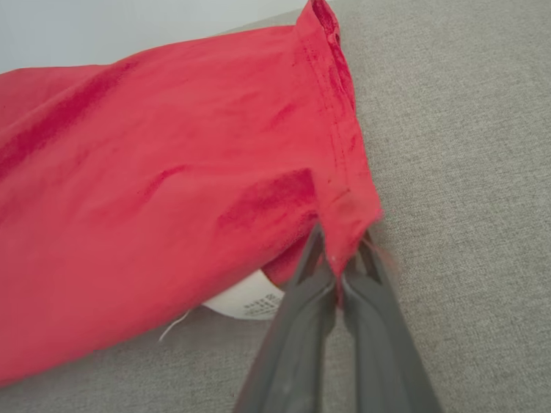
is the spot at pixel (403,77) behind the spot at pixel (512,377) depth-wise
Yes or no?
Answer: Yes.
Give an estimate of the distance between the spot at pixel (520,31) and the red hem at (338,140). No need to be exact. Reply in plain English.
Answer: The Euclidean distance from the spot at pixel (520,31) to the red hem at (338,140) measures 6 in.
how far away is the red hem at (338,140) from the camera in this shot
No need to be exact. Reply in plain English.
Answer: From where the picture was taken, the red hem at (338,140) is about 8 in away.
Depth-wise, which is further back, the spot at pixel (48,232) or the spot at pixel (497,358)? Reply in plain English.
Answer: In this photo, of the spot at pixel (48,232) and the spot at pixel (497,358), the more distant one is the spot at pixel (48,232).
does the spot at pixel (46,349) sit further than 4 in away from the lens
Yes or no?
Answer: Yes.
